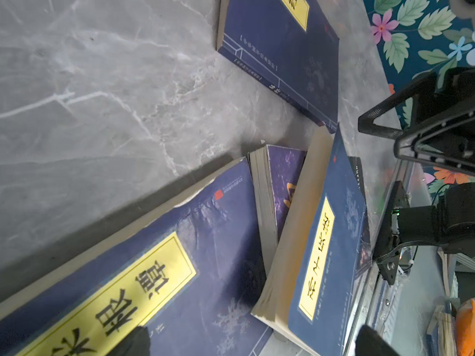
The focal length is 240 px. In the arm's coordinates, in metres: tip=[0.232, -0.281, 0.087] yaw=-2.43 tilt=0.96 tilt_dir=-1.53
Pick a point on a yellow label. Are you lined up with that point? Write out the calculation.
Yellow label: pixel (321, 243)
Going straight down, the gripper lands at: (179, 315)
Offset right in the image: about 0.108 m
Offset up in the image: about 0.043 m
Image right, in the arm's axes = (cos(yaw), sin(yaw)) = (cos(-2.43), sin(-2.43)) = (-0.757, -0.653)
Image up, in the arm's axes = (-sin(yaw), cos(yaw)) = (0.653, -0.757)
Move = offset right * image right + offset up * image up = 0.108 * (-0.757, -0.653) + 0.043 * (0.653, -0.757) = (-0.054, -0.103) m
New position = tip + move = (0.232, -0.281) + (-0.054, -0.103) = (0.178, -0.384) m
Distance to move = sqrt((-0.054)^2 + (-0.103)^2) = 0.116 m
Lined up (within 0.02 m)? 0.116 >= 0.02, so no
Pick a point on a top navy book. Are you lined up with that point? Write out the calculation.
Top navy book: pixel (279, 38)
Going straight down, the gripper lands at: (179, 315)
Offset right in the image: about 0.085 m
Offset up in the image: about 0.235 m
Image right, in the arm's axes = (cos(yaw), sin(yaw)) = (cos(-2.43), sin(-2.43)) = (-0.757, -0.653)
Image up, in the arm's axes = (-sin(yaw), cos(yaw)) = (0.653, -0.757)
Move = offset right * image right + offset up * image up = 0.085 * (-0.757, -0.653) + 0.235 * (0.653, -0.757) = (0.089, -0.233) m
New position = tip + move = (0.232, -0.281) + (0.089, -0.233) = (0.321, -0.514) m
Distance to move = sqrt(0.089^2 + (-0.233)^2) = 0.249 m
Lined up (within 0.02 m)? 0.249 >= 0.02, so no
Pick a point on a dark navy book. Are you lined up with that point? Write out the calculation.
Dark navy book: pixel (319, 308)
Going straight down, the gripper lands at: (179, 315)
Offset right in the image: about 0.107 m
Offset up in the image: about -0.006 m (as if seen from straight overhead; perspective puts the point's pixel above the landing spot)
Image right, in the arm's axes = (cos(yaw), sin(yaw)) = (cos(-2.43), sin(-2.43)) = (-0.757, -0.653)
Image up, in the arm's axes = (-sin(yaw), cos(yaw)) = (0.653, -0.757)
Move = offset right * image right + offset up * image up = 0.107 * (-0.757, -0.653) + (-0.006) * (0.653, -0.757) = (-0.085, -0.065) m
New position = tip + move = (0.232, -0.281) + (-0.085, -0.065) = (0.147, -0.346) m
Distance to move = sqrt((-0.085)^2 + (-0.065)^2) = 0.107 m
Lined up (within 0.02 m)? 0.107 >= 0.02, so no
